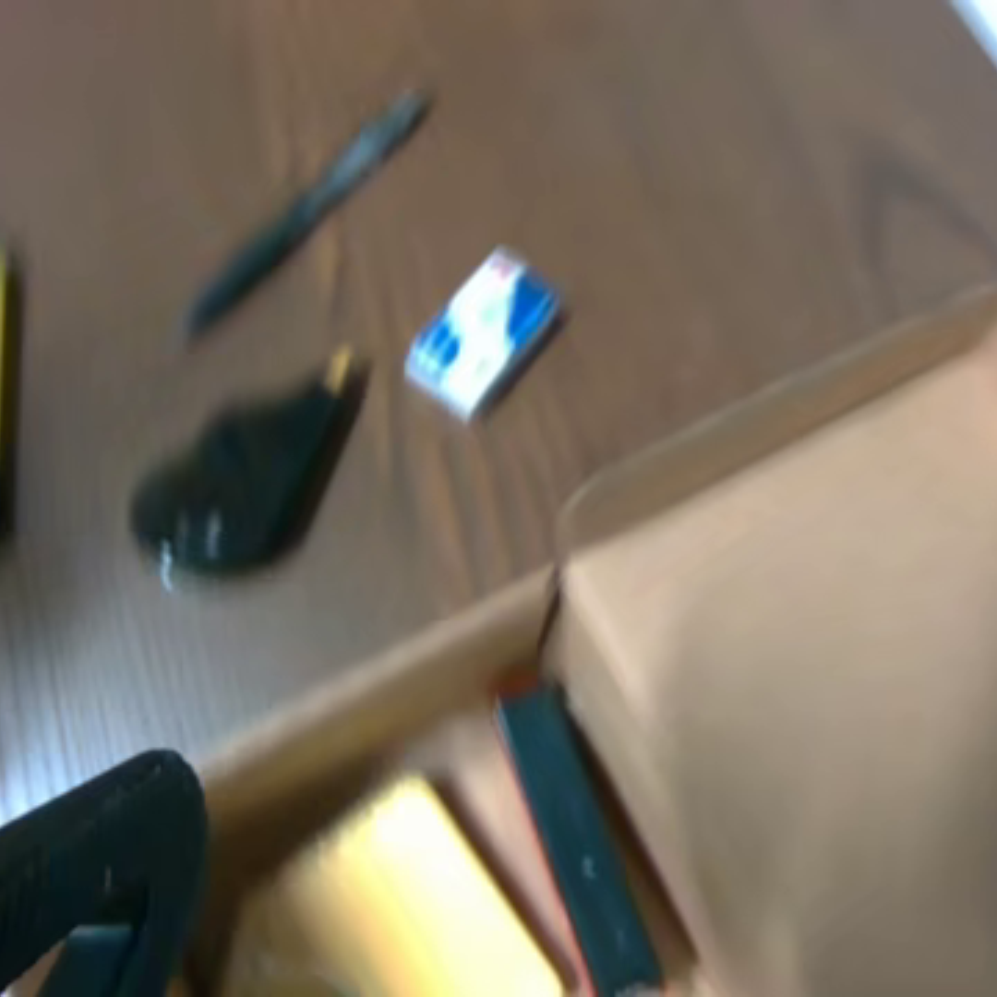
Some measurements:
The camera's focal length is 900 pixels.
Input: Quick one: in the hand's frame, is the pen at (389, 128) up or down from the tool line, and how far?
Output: up 5.5 cm
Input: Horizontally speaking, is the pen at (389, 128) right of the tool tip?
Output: no
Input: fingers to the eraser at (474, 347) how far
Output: around 25.1 cm
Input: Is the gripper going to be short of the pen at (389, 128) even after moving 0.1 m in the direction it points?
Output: yes
